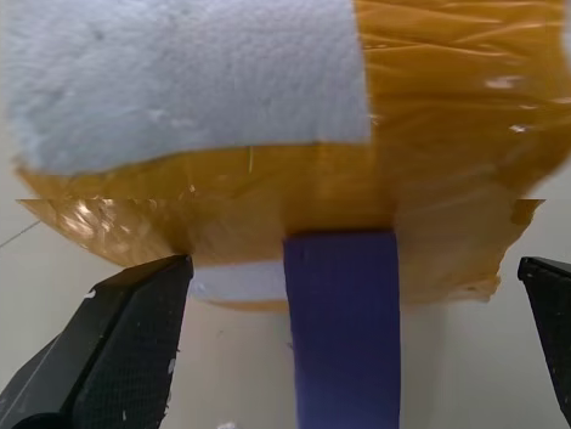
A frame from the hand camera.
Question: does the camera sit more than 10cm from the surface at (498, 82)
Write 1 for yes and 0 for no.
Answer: 0

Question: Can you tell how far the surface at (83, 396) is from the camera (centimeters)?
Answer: 6.1cm

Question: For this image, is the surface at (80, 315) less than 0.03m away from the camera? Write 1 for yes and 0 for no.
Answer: 0

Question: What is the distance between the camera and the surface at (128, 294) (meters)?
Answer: 0.074m

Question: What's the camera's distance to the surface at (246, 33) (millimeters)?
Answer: 64mm

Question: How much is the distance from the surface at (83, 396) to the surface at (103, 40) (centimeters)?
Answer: 4.7cm

